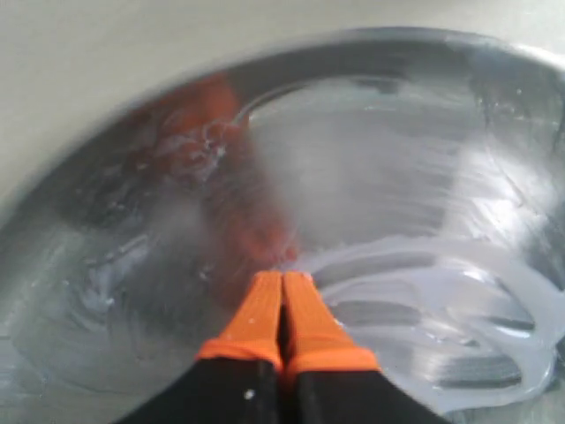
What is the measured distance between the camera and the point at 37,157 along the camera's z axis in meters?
0.108

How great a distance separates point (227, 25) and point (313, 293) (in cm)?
6.9

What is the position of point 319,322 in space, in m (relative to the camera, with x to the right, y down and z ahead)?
(0.008, 0.027, 0.090)

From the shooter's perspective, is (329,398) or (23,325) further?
(23,325)

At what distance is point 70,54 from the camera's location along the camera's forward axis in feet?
0.354

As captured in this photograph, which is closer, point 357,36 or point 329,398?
point 329,398

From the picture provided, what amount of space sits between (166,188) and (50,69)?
40mm

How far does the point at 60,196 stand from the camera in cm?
11.0

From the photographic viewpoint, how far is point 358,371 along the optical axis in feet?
0.242

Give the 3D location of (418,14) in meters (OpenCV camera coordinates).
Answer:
(0.035, -0.045, 0.112)

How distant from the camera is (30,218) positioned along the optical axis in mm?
109

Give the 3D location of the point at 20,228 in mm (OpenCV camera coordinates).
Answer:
(-64, 9, 108)

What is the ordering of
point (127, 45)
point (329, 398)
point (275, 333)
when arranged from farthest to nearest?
point (127, 45) → point (275, 333) → point (329, 398)

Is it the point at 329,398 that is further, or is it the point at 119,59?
the point at 119,59

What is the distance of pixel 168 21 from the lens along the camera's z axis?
0.356 ft

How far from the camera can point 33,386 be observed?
11.1 centimetres

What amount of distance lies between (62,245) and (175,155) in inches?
1.43

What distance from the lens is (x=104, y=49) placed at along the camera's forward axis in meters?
0.108

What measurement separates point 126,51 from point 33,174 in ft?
0.125

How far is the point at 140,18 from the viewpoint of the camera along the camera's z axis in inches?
4.27

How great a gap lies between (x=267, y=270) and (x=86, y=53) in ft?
0.235

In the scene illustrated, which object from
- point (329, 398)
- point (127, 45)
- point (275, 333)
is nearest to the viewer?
point (329, 398)
